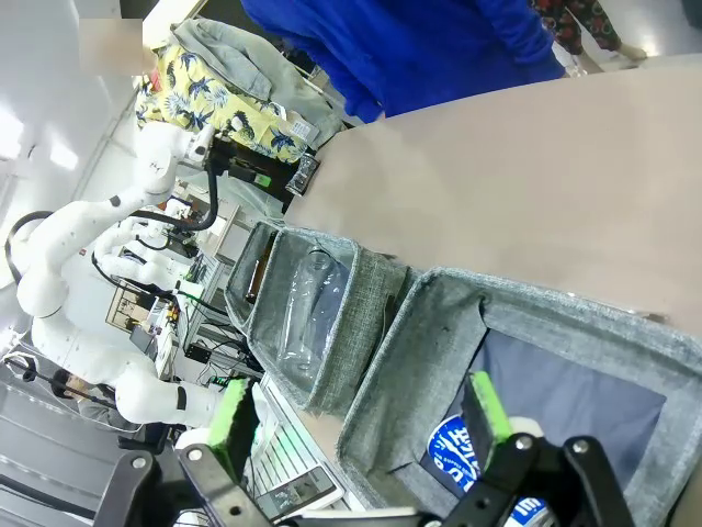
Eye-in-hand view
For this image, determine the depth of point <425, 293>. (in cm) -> ~38.1 cm
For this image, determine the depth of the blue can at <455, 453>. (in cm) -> ~29.4 cm
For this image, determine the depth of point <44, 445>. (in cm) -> ~264.6 cm
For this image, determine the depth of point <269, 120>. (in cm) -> ~108.7 cm
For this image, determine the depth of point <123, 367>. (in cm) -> ~81.1 cm
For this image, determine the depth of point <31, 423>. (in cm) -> ~271.0 cm
